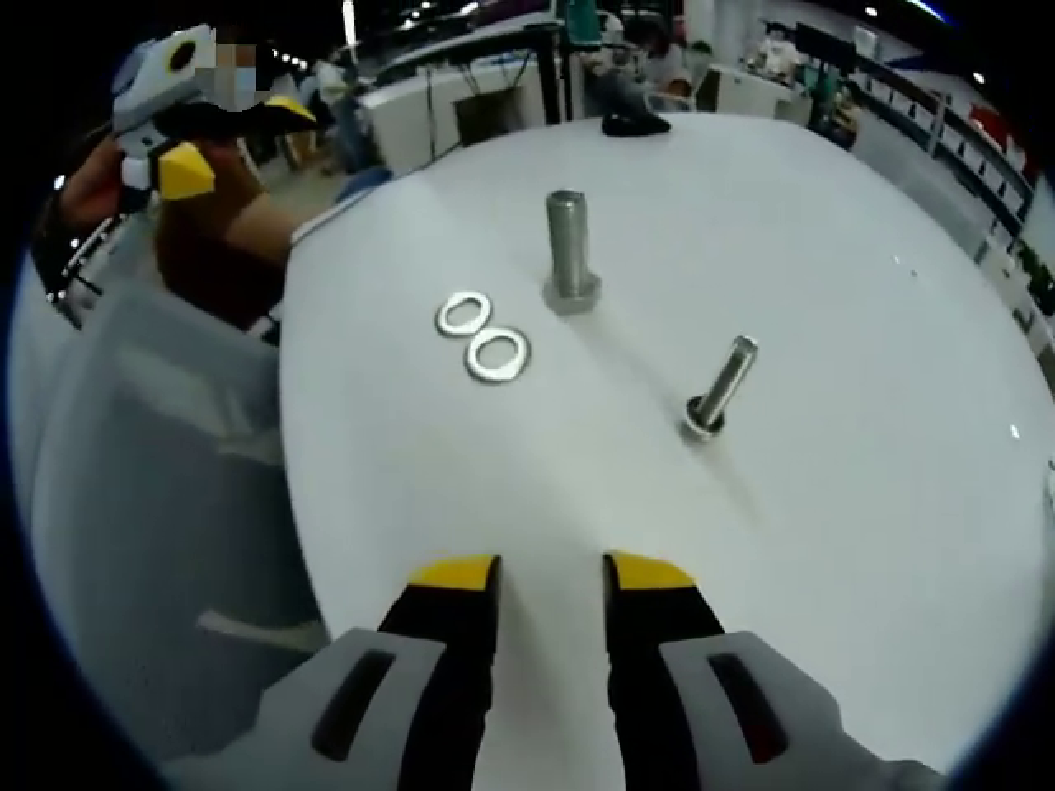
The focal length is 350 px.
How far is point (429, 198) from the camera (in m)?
0.30
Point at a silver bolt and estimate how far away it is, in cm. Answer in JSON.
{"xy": [704, 411], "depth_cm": 13.5}
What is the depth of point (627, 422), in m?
0.16
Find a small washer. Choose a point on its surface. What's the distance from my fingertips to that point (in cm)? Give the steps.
Where the fingertips would meet: at (549, 562), depth ≈ 12.5 cm
Small washer: at (506, 371), depth ≈ 17.6 cm
Forward = object depth - fingertip depth = 17.6 - 12.5 = 5.1 cm
Right of the fingertips ≈ -2.0 cm
Down from the fingertips ≈ -7.8 cm
Total distance = √(forward² + right² + down²) = √(5.1² + (-2.0)² + (-7.8)²) = 9.5 cm
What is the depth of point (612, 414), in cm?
15.9
